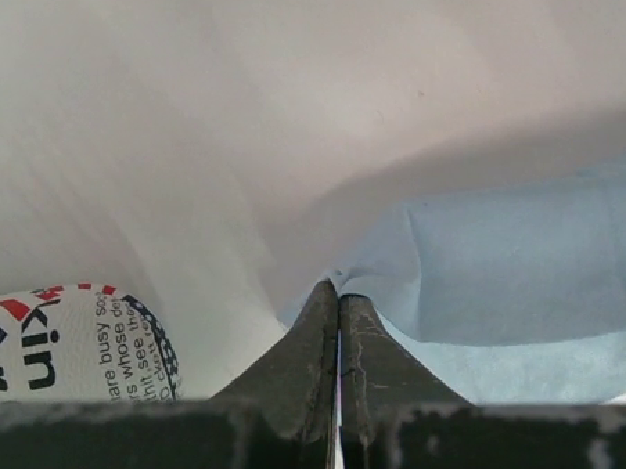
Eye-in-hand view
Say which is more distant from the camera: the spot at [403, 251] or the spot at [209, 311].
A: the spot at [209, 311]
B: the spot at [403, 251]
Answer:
A
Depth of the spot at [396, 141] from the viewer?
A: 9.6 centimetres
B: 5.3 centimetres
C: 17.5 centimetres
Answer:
C
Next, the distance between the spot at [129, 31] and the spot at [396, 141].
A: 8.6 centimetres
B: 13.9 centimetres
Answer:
A
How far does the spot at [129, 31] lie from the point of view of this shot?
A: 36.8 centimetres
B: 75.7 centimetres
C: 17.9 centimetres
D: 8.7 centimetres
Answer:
C
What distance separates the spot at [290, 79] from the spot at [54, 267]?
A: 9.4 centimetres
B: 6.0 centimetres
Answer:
A
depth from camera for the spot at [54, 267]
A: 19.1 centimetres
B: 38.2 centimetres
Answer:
A
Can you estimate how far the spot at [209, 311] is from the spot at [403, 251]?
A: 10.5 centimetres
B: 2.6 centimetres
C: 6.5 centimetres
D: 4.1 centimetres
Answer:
C
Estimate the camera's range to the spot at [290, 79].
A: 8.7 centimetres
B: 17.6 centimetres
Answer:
B
